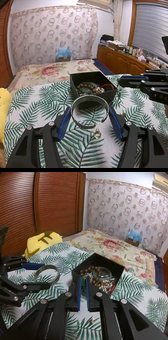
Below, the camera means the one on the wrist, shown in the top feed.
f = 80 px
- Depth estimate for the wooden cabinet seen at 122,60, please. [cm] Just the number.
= 144.9
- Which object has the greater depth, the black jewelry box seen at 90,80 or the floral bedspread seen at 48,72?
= floral bedspread
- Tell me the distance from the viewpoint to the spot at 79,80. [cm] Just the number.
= 32.2
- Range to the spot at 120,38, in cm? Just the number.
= 177.3
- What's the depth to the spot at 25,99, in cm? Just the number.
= 24.5
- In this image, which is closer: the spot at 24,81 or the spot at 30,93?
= spot at 30,93
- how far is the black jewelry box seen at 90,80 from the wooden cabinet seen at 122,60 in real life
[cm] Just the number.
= 142.4
